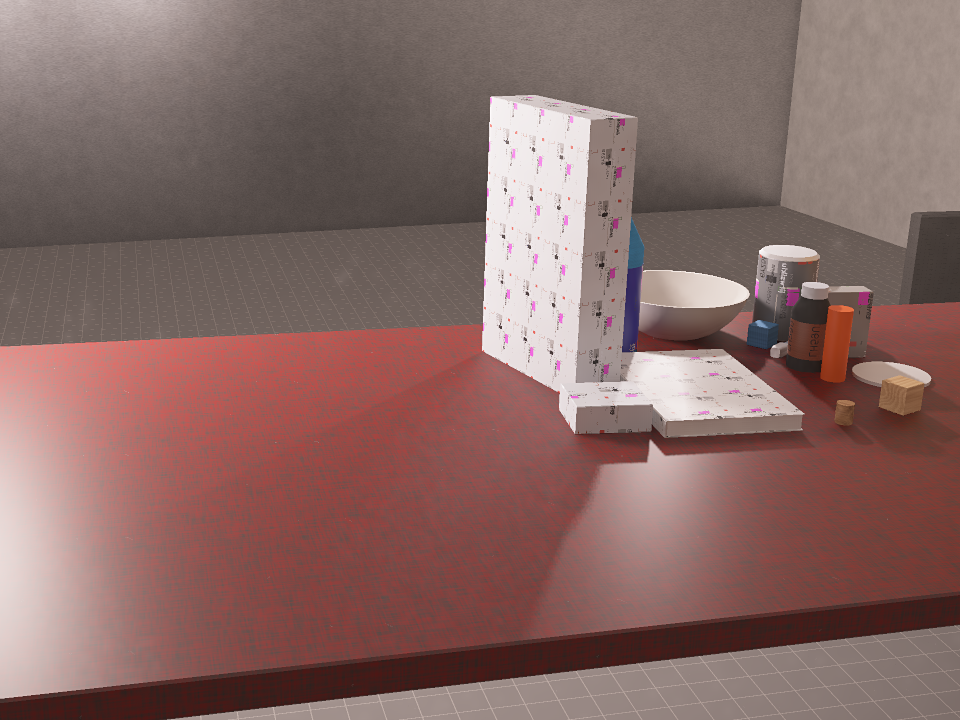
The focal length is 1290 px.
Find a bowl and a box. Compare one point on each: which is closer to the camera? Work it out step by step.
Bowl: pixel (687, 295), depth ≈ 169.7 cm
Box: pixel (605, 407), depth ≈ 128.4 cm
Depths: 128.4 < 169.7
Answer: box
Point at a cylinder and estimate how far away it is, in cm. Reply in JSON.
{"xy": [844, 412], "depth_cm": 133.3}
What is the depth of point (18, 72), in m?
4.420
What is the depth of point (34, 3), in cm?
437.3
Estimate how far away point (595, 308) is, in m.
1.358
